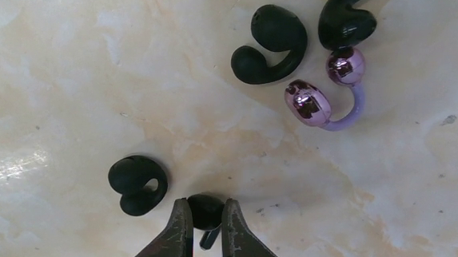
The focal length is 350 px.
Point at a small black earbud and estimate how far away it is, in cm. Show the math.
Location: (278, 29)
Endpoints: (253, 84), (291, 12)
Apparent span = √((291 − 253)² + (84 − 12)²) = 81 px
True span ≈ 2.6 cm
Distance from the camera = focal length × true span / apparent span = 350 × 2.6 / 81 = 11.2 cm
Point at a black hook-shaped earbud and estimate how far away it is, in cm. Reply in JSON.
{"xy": [348, 23], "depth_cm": 10.4}
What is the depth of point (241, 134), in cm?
13.9
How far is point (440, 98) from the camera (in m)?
0.128
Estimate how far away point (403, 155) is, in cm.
14.0
